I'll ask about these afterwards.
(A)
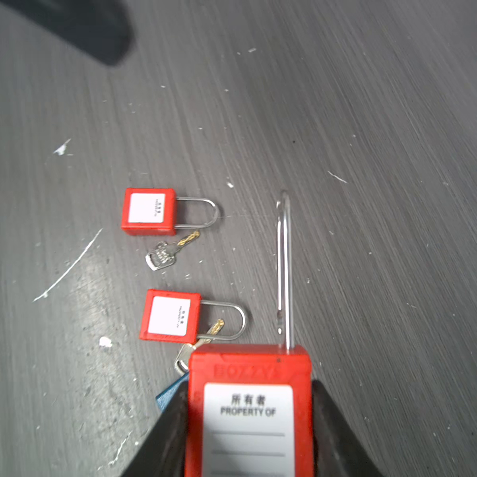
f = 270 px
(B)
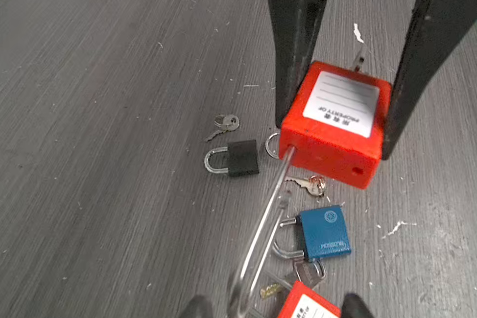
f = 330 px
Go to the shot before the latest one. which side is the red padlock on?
left

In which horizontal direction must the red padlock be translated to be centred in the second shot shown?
left

